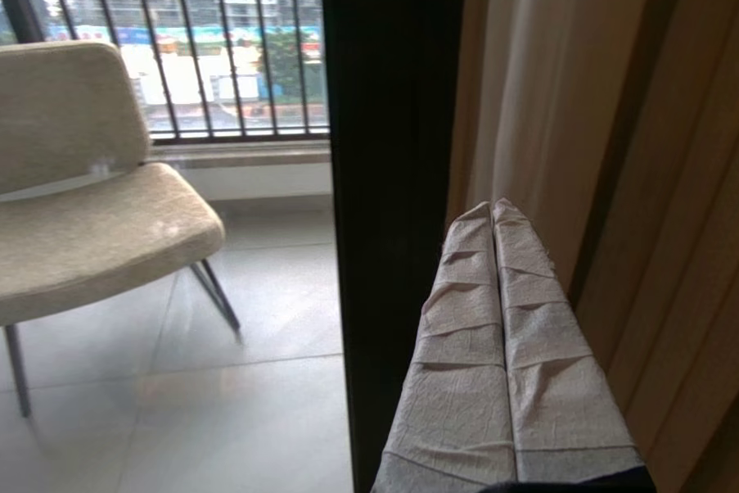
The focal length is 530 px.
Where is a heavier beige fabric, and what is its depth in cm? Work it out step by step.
Location: (32, 118)
Opposite edges: (25, 45), (42, 183)
Apparent size = √((42 - 25)² + (183 - 45)²) = 139 px
Real size ≈ 38.6 cm
Depth = focal length · real size / apparent size = 530 · 38.6 / 139 = 147.2 cm
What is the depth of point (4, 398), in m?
1.431
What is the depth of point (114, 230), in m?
1.425
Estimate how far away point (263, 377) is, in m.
1.529
